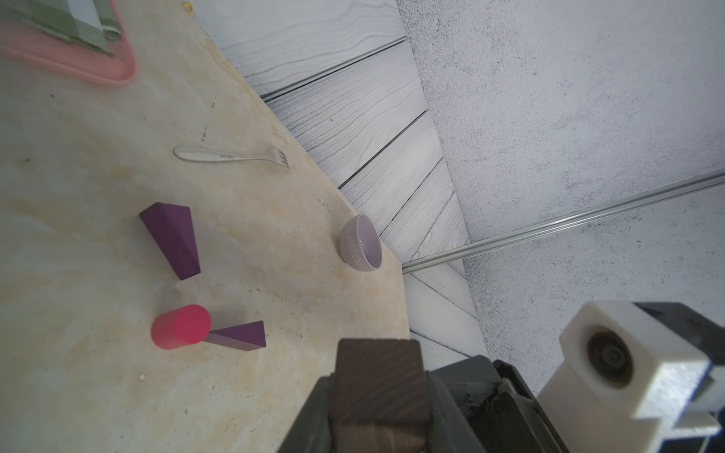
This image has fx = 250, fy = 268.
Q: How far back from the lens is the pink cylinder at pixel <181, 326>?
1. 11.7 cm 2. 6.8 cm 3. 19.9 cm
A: 3. 19.9 cm
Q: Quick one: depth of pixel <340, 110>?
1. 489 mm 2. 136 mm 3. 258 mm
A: 1. 489 mm
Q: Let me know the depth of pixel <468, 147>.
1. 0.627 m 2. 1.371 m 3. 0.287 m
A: 1. 0.627 m
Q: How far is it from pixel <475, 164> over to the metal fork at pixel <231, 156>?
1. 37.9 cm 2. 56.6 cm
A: 2. 56.6 cm
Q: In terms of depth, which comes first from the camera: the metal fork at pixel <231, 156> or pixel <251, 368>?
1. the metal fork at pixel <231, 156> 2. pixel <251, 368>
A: 2. pixel <251, 368>
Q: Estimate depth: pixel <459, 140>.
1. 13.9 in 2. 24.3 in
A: 2. 24.3 in
